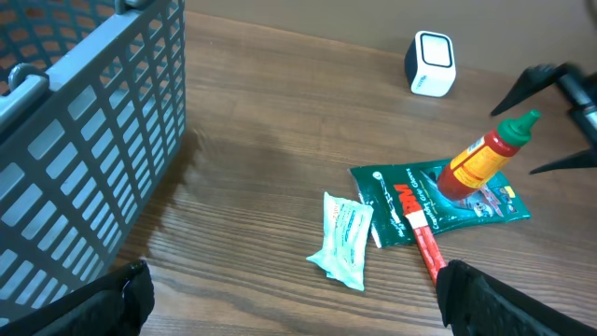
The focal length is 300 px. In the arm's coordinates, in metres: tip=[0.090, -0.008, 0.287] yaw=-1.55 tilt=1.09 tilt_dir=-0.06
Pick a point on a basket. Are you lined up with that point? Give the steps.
Basket: at (91, 52)
Spot straight below the gripper: below the picture
Error right in the picture ≈ -0.126 m
Error up in the picture ≈ 0.139 m
Picture right, in the arm's axes = (cos(yaw), sin(yaw)) = (cos(-1.55), sin(-1.55)) = (0.021, -1.000)
Picture up, in the arm's axes = (-sin(yaw), cos(yaw)) = (1.000, 0.021)
Move = error right × picture right + error up × picture up = -0.126 × (0.021, -1.000) + 0.139 × (1.000, 0.021) = (0.136, 0.129) m
Goal = tip + move = (0.090, -0.008) + (0.136, 0.129) = (0.226, 0.121) m
Length of the move = √(0.136² + 0.129²) = 0.187 m
Lined up (within 0.02 m)? 0.187 ≥ 0.02, so no
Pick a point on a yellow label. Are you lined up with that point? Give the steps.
Yellow label: at (479, 168)
Spot straight below the gripper: below the picture
Error right in the picture ≈ 0.293 m
Error up in the picture ≈ 0.224 m
Picture right, in the arm's axes = (cos(yaw), sin(yaw)) = (cos(-1.55), sin(-1.55)) = (0.021, -1.000)
Picture up, in the arm's axes = (-sin(yaw), cos(yaw)) = (1.000, 0.021)
Move = error right × picture right + error up × picture up = 0.293 × (0.021, -1.000) + 0.224 × (1.000, 0.021) = (0.230, -0.288) m
Goal = tip + move = (0.090, -0.008) + (0.230, -0.288) = (0.320, -0.296) m
Length of the move = √(0.230² + (-0.288)²) = 0.369 m
Lined up (within 0.02 m)? 0.369 ≥ 0.02, so no
